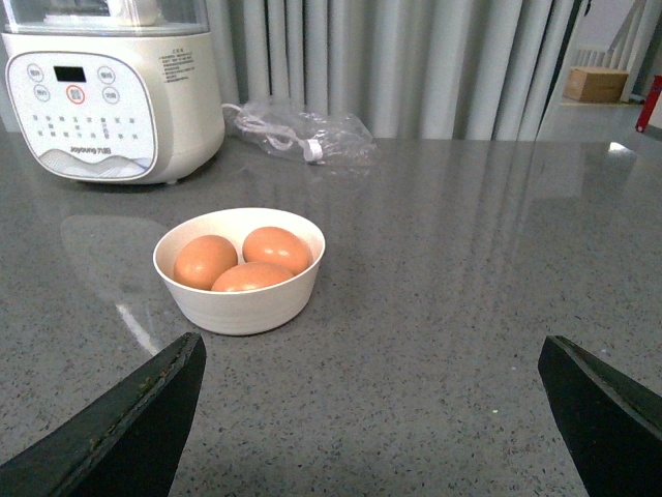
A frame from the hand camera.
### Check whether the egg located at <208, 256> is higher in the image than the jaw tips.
Yes.

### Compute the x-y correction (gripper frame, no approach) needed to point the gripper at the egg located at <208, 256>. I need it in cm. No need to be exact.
Left by 10cm, then down by 8cm.

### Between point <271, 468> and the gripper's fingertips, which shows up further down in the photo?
Point <271, 468>.

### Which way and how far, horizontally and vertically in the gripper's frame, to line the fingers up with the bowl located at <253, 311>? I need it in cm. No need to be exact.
Left by 6cm, then down by 9cm.

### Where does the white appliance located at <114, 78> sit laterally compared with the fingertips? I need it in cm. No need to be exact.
Left by 23cm.

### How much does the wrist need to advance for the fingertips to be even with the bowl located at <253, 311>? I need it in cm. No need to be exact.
About 13cm.

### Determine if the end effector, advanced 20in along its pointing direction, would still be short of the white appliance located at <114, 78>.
No.

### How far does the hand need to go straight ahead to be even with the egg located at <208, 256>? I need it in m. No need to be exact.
About 0.17m.

